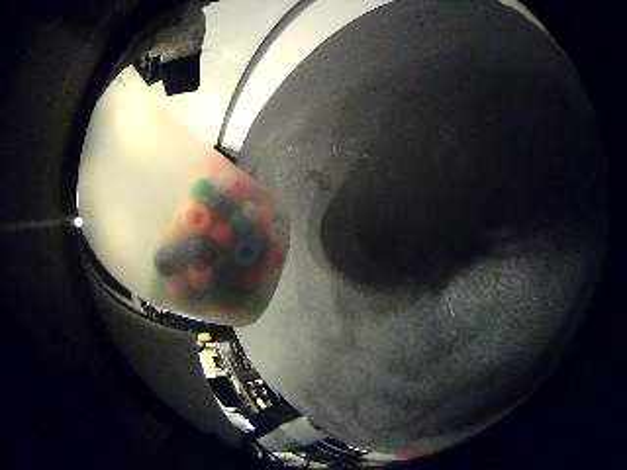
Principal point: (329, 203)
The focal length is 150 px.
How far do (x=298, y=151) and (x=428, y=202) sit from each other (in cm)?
14.8

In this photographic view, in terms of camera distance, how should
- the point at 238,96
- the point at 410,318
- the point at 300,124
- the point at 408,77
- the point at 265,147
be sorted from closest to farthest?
the point at 410,318 < the point at 408,77 < the point at 300,124 < the point at 265,147 < the point at 238,96

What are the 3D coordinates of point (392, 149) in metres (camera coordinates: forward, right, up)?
(0.084, 0.034, 0.029)

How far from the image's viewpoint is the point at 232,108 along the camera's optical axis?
1.892 ft

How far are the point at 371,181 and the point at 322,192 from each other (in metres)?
0.045

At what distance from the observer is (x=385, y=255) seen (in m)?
0.074

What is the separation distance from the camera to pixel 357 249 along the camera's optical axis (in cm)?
8.6

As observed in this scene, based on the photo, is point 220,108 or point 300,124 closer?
point 300,124

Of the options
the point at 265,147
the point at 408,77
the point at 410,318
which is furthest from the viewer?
the point at 265,147

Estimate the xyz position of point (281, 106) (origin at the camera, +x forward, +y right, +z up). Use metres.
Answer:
(0.312, -0.136, 0.222)

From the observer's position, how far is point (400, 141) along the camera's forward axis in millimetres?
82

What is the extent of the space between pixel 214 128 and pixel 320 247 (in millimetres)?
1007

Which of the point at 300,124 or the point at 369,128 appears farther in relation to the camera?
the point at 300,124

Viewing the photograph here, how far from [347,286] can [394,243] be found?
0.135 feet

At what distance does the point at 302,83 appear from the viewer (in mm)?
258

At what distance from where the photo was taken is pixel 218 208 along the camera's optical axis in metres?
0.065

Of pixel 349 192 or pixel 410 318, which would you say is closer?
pixel 410 318

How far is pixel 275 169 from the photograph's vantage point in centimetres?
21.1

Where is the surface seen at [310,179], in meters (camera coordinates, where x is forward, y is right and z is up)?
(0.138, -0.025, 0.018)

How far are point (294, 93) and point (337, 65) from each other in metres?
0.138

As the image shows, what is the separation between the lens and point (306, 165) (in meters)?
0.148

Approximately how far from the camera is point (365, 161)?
0.097 metres

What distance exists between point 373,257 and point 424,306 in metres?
0.037
